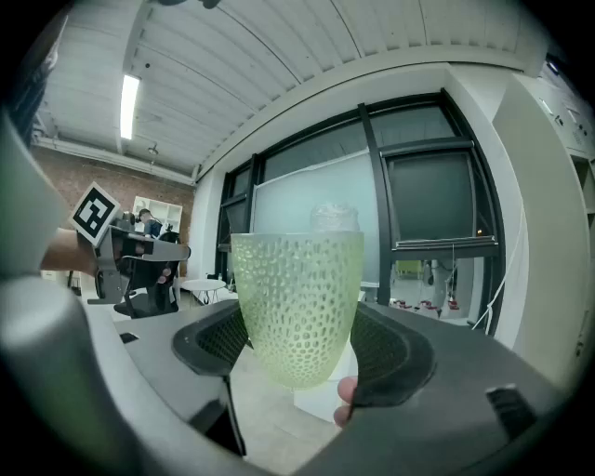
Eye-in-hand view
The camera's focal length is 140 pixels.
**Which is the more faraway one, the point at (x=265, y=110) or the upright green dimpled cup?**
The point at (x=265, y=110)

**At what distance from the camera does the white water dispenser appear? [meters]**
White water dispenser not found

